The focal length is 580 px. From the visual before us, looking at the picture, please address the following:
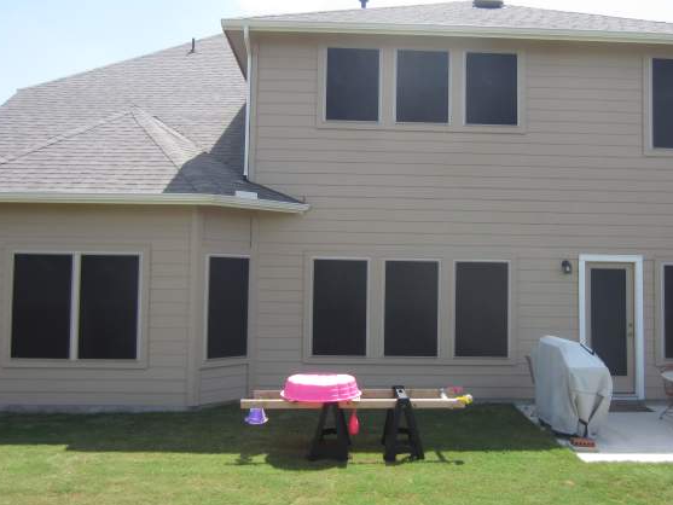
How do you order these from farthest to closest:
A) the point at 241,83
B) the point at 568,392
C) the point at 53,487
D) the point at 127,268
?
the point at 241,83
the point at 127,268
the point at 568,392
the point at 53,487

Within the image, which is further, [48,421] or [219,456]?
[48,421]

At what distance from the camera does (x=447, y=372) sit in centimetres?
840

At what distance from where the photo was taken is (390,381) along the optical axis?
8.41 metres

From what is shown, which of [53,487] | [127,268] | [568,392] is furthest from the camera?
[127,268]

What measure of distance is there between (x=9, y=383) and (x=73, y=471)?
2.94 meters

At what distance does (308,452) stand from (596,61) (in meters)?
6.92

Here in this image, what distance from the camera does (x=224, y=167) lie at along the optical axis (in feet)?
28.1

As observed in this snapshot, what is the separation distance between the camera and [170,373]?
25.2ft

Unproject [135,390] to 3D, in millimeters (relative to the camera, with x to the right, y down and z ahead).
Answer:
(-2605, 1795, 7687)

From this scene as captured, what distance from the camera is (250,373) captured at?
8.29 meters

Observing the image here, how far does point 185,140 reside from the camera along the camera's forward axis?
922 cm

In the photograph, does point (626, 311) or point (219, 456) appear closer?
point (219, 456)

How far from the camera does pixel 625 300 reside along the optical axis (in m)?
8.49

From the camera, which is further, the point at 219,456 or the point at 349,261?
the point at 349,261

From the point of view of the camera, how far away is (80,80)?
11.5 meters

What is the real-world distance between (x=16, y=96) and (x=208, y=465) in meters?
8.75

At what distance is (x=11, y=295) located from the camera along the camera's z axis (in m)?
7.72

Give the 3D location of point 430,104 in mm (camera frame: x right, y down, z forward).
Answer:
(1407, -2210, 8531)

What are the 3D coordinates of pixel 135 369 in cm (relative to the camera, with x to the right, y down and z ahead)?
(-260, 151, 768)

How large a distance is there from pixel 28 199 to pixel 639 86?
8673 millimetres

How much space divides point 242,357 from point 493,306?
12.1ft

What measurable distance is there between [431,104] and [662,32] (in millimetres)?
3564
